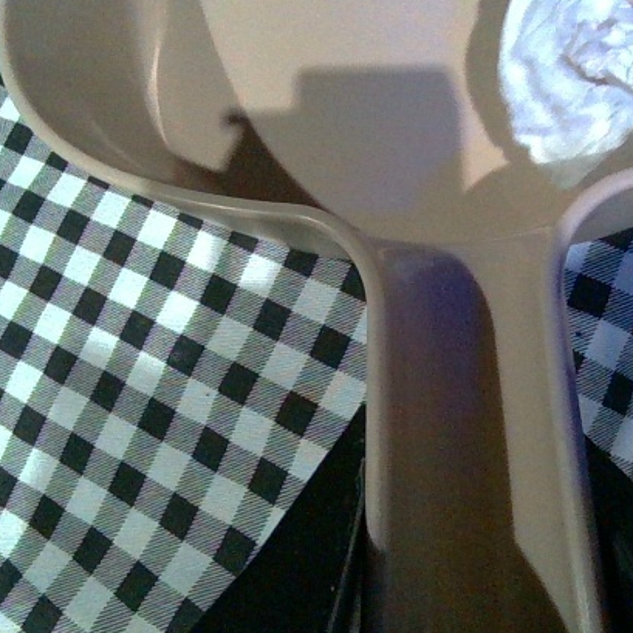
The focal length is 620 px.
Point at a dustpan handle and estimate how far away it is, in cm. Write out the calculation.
Pixel: (477, 494)
Endpoints: (367, 441), (581, 441)
Size in the image = 581 - 367 = 214 px
Real size ≈ 2.7 cm
Distance = focal length * real size / size in the image = 620 * 2.7 / 214 = 7.8 cm
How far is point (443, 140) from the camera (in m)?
0.16
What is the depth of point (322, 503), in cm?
7.5
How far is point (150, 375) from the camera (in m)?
0.19
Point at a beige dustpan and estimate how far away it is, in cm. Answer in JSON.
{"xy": [339, 28], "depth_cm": 17.7}
